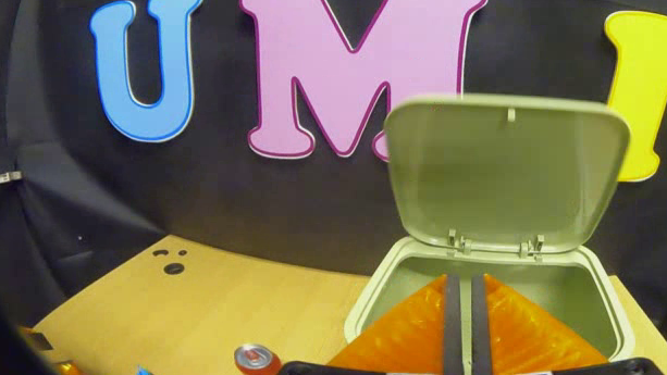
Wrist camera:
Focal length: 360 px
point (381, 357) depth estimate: 0.098 m.
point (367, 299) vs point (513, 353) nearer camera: Point (513, 353).
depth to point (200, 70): 0.517 m.
